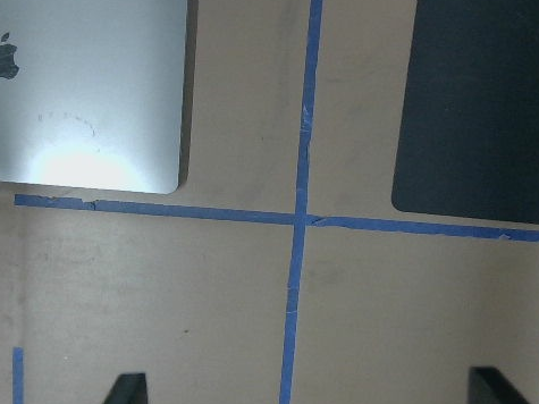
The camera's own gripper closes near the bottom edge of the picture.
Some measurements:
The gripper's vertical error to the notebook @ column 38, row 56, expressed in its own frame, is 14.5 cm up.
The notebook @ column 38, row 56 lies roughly 38.3 cm from the fingertips.
